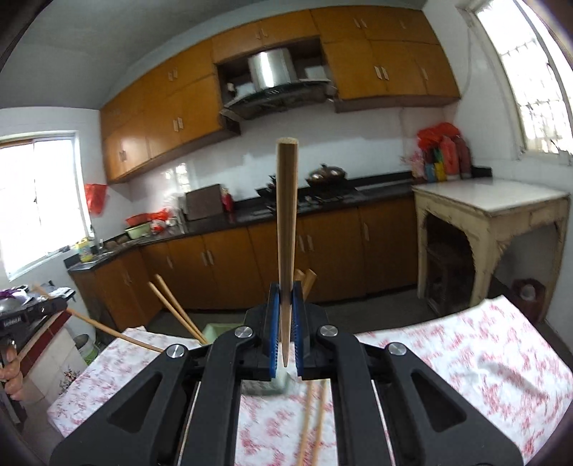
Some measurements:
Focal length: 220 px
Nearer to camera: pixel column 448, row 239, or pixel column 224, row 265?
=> Pixel column 448, row 239.
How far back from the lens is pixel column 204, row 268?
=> 1.65 m.
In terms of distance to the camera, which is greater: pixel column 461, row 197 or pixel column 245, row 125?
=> Pixel column 245, row 125.
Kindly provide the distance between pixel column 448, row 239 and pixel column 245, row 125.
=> 1.90 m.
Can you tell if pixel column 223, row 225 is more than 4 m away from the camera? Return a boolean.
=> False
